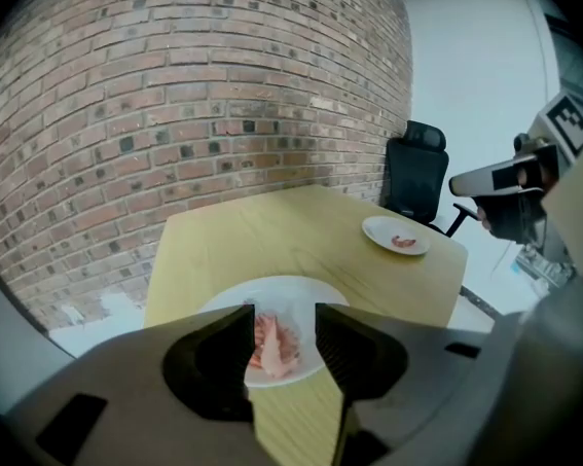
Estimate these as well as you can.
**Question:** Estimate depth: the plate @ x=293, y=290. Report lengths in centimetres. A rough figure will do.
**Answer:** 20

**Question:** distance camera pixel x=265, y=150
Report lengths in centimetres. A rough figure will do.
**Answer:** 51

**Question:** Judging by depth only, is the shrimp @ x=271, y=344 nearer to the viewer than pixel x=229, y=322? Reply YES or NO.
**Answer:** NO

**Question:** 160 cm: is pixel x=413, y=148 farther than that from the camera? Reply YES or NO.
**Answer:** NO

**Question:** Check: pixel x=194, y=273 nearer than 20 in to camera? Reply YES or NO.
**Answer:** YES

